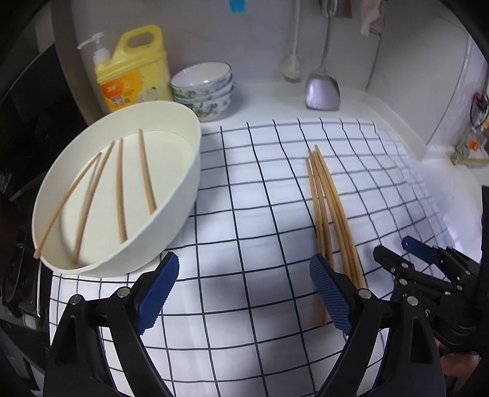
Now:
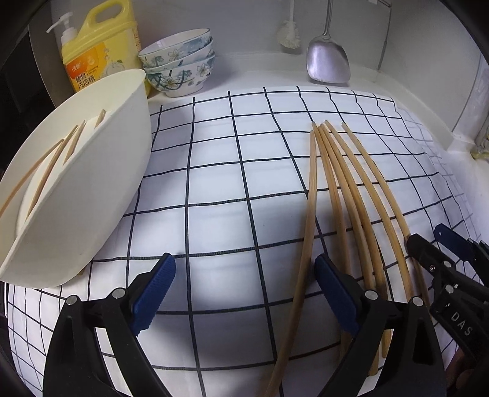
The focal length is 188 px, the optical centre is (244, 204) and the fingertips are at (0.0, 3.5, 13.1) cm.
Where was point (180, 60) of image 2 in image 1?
[209, 95]
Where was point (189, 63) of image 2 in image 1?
[216, 98]
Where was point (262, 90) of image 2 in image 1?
[272, 123]
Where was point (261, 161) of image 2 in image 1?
[275, 180]
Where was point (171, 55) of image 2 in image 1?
[203, 91]
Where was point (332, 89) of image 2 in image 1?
[324, 119]
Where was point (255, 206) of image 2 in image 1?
[274, 209]
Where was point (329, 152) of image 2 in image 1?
[319, 172]
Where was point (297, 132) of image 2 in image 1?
[298, 159]
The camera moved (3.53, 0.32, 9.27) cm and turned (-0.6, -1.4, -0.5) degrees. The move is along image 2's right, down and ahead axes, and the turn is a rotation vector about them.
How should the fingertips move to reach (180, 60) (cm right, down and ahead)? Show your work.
Same point in image 1: (209, 95)
Lens distortion: too large to triangulate
Depth by eye ≈ 18.5 cm
Right of the camera ≈ -8.6 cm
Down from the camera ≈ -19.2 cm
Offset = (right, down, depth) − fingertips = (-8.6, -19.2, 18.5) − (0.0, 3.5, 13.1) = (-8.6, -22.7, 5.4) cm
If I closed now, would that point be between the fingertips? no
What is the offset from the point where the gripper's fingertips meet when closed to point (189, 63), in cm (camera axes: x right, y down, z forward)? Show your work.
Same point in image 1: (216, 98)
Lens distortion: too large to triangulate
Depth by eye ≈ 19.5 cm
Right of the camera ≈ -7.6 cm
Down from the camera ≈ -19.3 cm
Offset = (right, down, depth) − fingertips = (-7.6, -19.3, 19.5) − (0.0, 3.5, 13.1) = (-7.6, -22.8, 6.4) cm
If I closed now, would that point be between the fingertips? no
